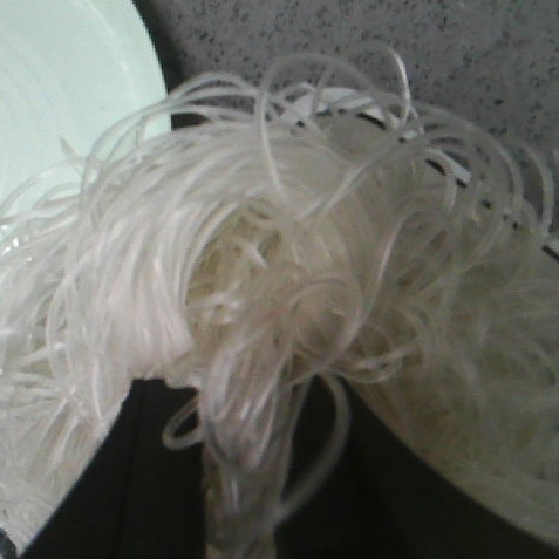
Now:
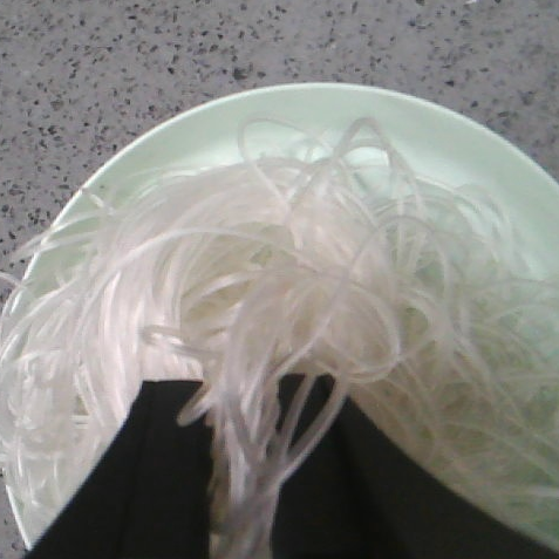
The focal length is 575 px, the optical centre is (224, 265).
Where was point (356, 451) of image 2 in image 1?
on the gripper
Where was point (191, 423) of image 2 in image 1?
on the gripper
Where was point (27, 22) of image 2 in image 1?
out of view
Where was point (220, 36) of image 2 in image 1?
out of view
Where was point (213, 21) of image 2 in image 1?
out of view
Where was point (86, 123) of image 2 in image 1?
out of view
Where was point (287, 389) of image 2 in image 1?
on the gripper
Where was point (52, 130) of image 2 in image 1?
out of view
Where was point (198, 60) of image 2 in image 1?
out of view
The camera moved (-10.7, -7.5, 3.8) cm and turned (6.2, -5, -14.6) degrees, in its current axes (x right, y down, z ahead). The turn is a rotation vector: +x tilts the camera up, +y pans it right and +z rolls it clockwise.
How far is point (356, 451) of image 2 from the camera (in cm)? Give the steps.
In image 1: it moves with the camera, so can't triangulate
Depth by eye ~ 8.4 cm
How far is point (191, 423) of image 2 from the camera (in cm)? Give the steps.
In image 1: it moves with the camera, so can't triangulate
Depth by eye ~ 9.7 cm
